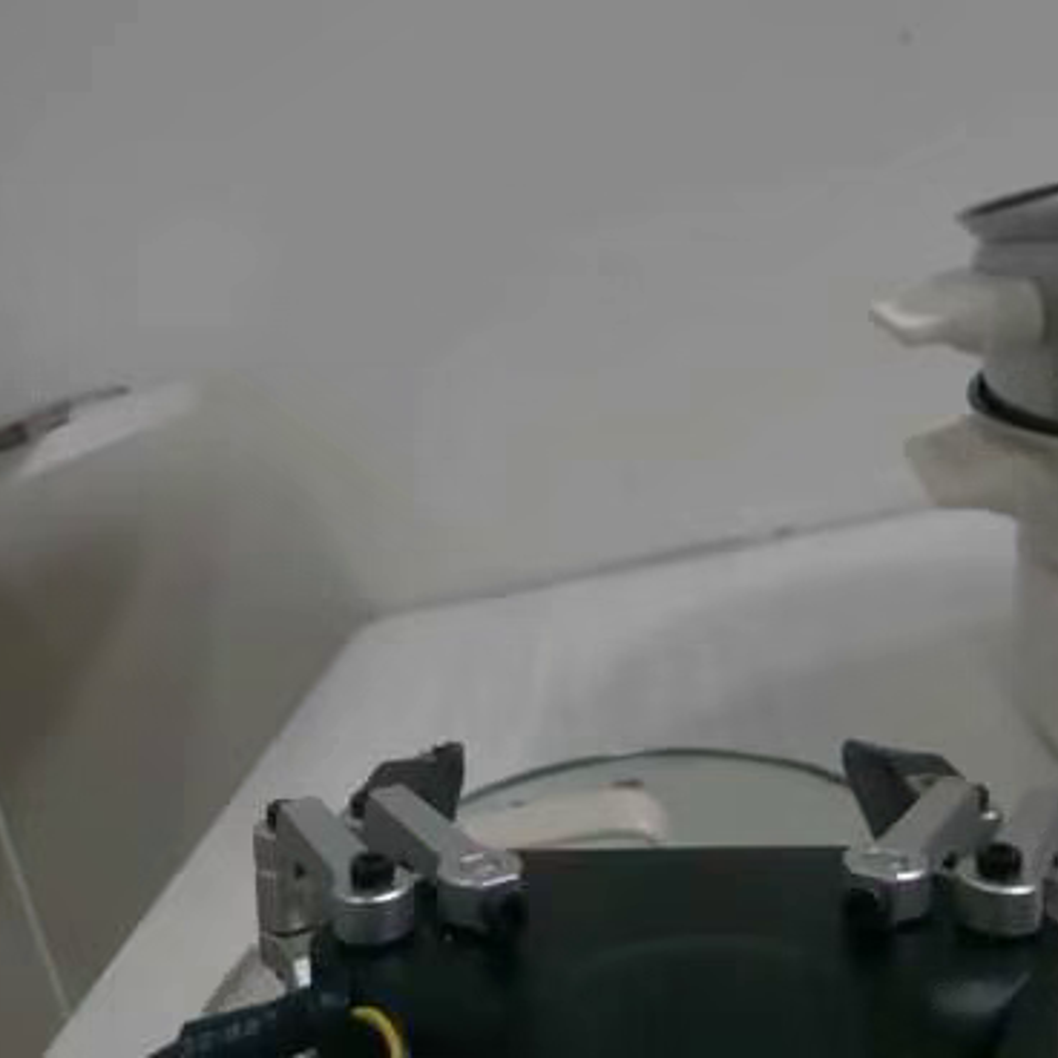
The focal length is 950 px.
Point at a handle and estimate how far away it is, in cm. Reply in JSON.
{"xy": [964, 309], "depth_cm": 31.5}
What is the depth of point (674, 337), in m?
0.682
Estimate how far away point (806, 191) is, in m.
0.647
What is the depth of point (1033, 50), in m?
0.614
